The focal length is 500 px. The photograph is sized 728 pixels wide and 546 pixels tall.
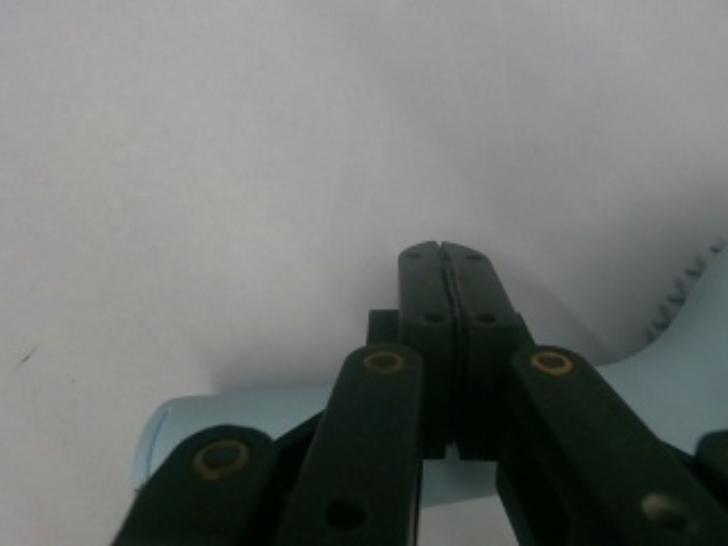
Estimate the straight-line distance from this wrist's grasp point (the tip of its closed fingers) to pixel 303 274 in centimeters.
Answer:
3.7

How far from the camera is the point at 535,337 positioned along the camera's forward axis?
0.119 meters

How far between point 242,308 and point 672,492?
105mm

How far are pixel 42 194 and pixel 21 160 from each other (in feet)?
0.039

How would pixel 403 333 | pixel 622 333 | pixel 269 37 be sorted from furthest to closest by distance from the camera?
pixel 269 37, pixel 622 333, pixel 403 333

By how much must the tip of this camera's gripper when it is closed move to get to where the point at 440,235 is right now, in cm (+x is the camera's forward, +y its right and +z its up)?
(1.3, 0.2, 1.6)

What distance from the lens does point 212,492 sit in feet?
0.168

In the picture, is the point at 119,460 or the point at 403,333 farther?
the point at 119,460

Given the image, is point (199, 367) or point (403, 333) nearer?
point (403, 333)

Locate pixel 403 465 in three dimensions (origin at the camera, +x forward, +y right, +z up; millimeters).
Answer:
(52, 4, -20)

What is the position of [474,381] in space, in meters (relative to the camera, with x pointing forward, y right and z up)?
(0.075, 0.017, -0.017)

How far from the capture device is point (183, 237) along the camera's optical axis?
5.30 inches

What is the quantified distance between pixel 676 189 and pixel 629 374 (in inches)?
2.00

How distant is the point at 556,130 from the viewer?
0.123 m

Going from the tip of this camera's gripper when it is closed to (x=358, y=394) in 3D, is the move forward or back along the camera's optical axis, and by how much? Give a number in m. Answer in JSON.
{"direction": "back", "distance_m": 0.047}

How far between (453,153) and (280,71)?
0.052 meters

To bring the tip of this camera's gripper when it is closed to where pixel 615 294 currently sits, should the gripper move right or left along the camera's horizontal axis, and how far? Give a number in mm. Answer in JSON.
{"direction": "right", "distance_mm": 45}

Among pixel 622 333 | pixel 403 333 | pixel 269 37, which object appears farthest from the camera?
pixel 269 37

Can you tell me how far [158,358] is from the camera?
13.2 cm

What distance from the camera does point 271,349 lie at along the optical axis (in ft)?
0.420

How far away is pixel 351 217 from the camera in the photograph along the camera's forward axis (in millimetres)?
128

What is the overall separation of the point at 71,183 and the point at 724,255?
168 millimetres

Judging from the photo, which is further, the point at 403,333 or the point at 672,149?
the point at 672,149

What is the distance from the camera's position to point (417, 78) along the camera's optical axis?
129 millimetres

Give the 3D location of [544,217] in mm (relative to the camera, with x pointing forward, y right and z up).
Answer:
(121, 46, 14)

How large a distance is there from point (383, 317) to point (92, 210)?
0.313 feet

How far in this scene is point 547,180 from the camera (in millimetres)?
122
